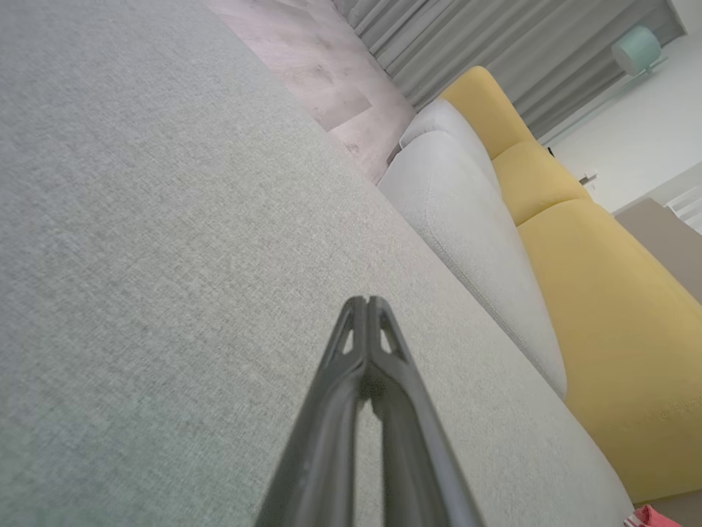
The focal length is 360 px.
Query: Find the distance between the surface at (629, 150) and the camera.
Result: 1.997 m
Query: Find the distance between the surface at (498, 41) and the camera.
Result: 3.035 m
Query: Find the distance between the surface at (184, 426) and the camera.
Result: 0.131 m
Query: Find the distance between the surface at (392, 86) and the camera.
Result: 3.141 m
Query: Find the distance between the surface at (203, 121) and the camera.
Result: 0.235 m
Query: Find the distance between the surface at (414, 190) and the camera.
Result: 0.798 m
